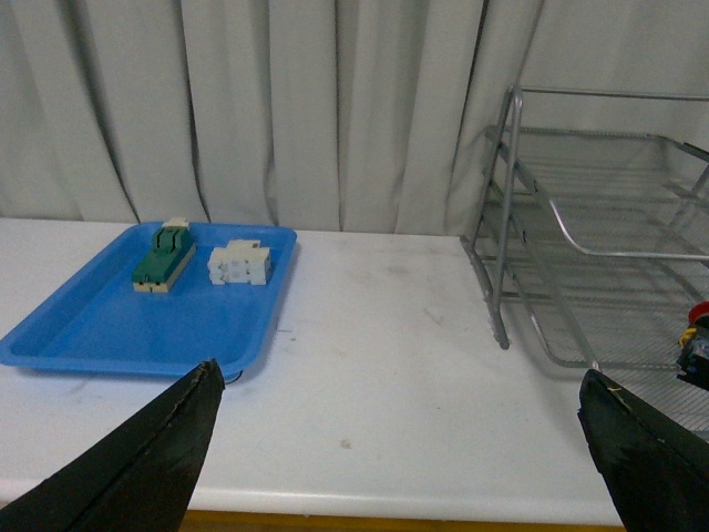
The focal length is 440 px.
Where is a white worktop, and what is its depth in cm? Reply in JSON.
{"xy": [377, 367], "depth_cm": 47.8}
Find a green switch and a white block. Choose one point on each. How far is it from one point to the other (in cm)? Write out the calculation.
Green switch: pixel (161, 258), depth ≈ 60.4 cm
White block: pixel (240, 265), depth ≈ 59.3 cm
Offset in the image plane ≈ 11.3 cm
Depth offset = 60.4 - 59.3 = 1.1 cm
Straight-line distance = √(offset in the image plane² + depth offset²) = √(11.3² + 1.1²) = 11.4 cm
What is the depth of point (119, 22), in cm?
57.6
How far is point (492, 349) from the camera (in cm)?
50.9
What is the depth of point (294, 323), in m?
0.54
